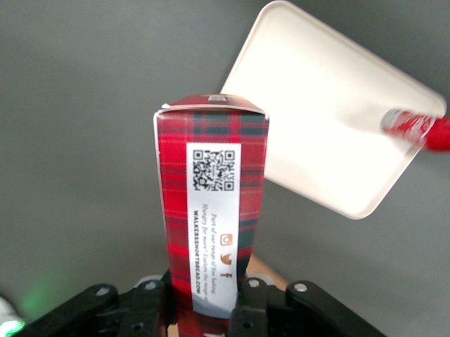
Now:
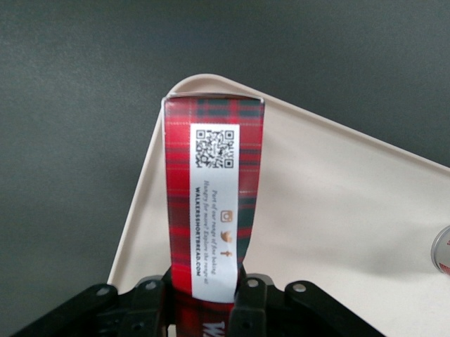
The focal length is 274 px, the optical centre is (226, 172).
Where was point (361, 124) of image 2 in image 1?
[354, 40]
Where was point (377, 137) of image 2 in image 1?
[361, 49]
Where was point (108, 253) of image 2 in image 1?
[218, 85]
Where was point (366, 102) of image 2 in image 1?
[359, 28]
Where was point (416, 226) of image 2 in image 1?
[374, 104]
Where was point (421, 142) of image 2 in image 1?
[386, 56]
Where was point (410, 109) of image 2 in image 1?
[383, 36]
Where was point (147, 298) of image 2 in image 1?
on the gripper
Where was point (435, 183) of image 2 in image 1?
[390, 81]
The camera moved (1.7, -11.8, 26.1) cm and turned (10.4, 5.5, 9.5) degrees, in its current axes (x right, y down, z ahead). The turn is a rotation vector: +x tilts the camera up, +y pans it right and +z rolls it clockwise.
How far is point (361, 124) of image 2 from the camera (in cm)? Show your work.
Match in image 1: (354, 40)
Lens distortion: small
With the camera's turn undone = (354, 40) rotated by (-10.4, -5.5, -9.5) degrees = (299, 85)
Disparity in x = 299 - 361 = -62 px
Pixels from centre = 299 - 226 = 73 px
Depth = (focal length × move right - pixels from centre × move ahead) / disparity = (274 × 1.7 - 73 × 26.1) / (-62) = (465.8 - 1905.3) / (-62) = -1439.5 / (-62) = 23.2 cm
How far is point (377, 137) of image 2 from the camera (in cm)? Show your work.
Match in image 1: (361, 49)
Lens distortion: small
With the camera's turn undone = (361, 49) rotated by (-10.4, -5.5, -9.5) degrees = (307, 92)
Disparity in x = 307 - 377 = -70 px
Pixels from centre = 307 - 226 = 81 px
Depth = (focal length × move right - pixels from centre × move ahead) / disparity = (274 × 1.7 - 81 × 26.1) / (-70) = (465.8 - 2114.1) / (-70) = -1648.3 / (-70) = 23.5 cm
